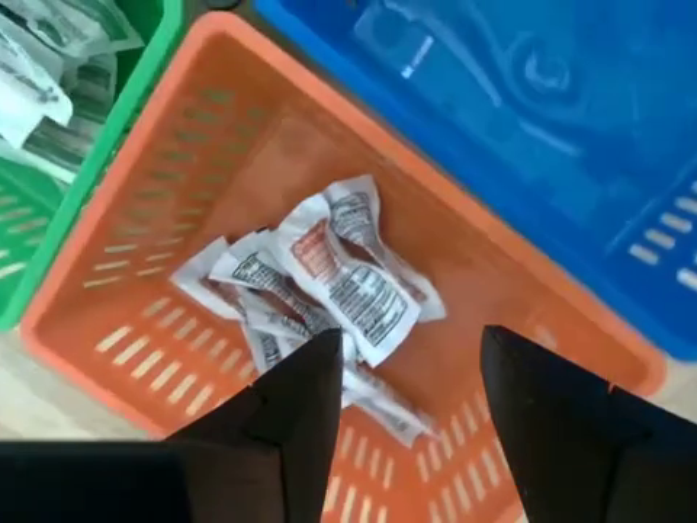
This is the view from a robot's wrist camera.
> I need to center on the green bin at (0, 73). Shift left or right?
left
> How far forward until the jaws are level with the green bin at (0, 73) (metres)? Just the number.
0.049
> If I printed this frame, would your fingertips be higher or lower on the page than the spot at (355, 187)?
lower
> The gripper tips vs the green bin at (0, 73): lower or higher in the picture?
lower
